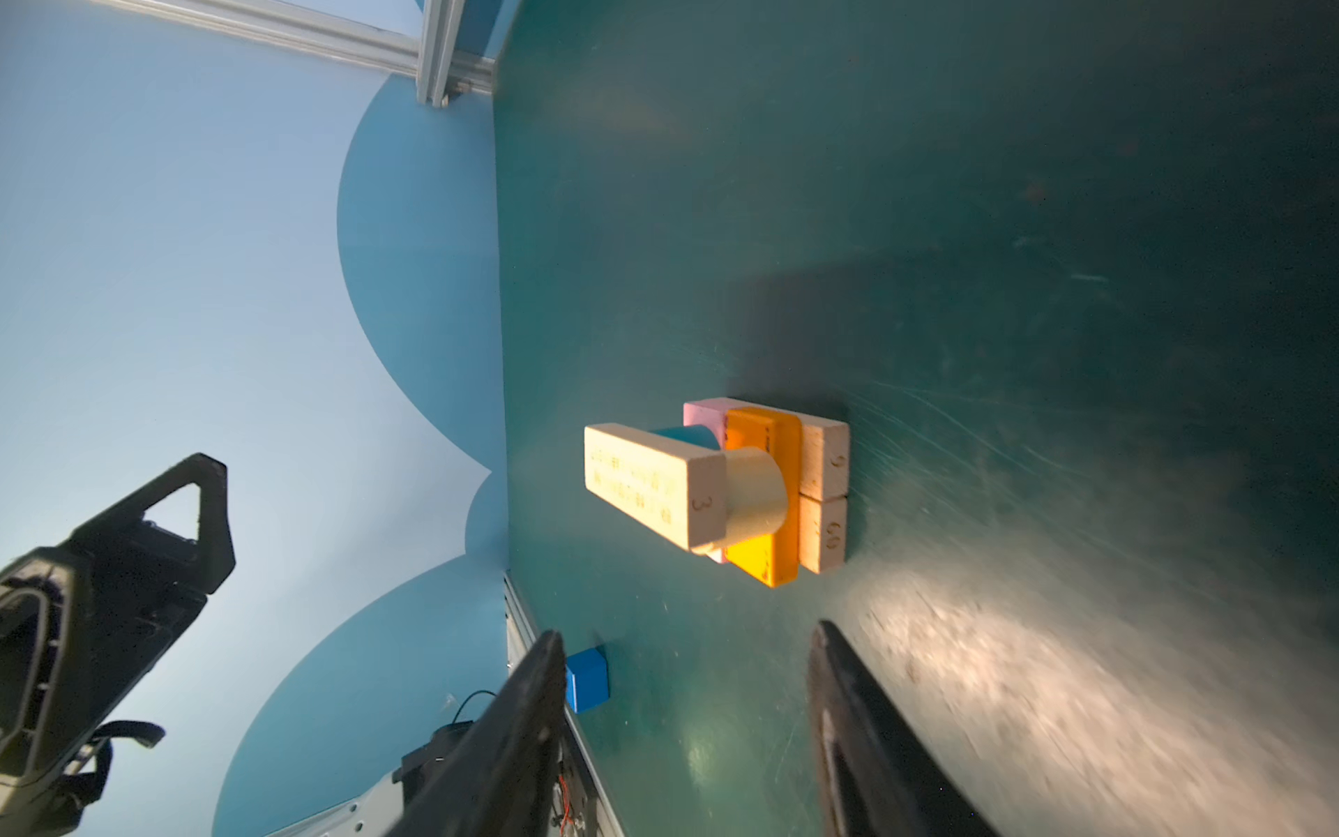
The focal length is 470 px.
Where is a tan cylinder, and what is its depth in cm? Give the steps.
Pixel: (754, 497)
Endpoints: (735, 543), (765, 452)
Apparent size = √((765 − 735)² + (543 − 452)²) = 96 px
Real size ≈ 3.0 cm
Distance from the camera = focal length × real size ÷ apparent size = 470 × 3.0 ÷ 96 = 14.7 cm
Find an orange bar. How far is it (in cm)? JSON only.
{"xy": [771, 434], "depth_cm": 16.4}
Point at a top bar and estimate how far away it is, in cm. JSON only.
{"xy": [653, 481], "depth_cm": 14.6}
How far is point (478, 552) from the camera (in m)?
0.751
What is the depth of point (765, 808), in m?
0.223
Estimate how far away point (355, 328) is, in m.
0.637
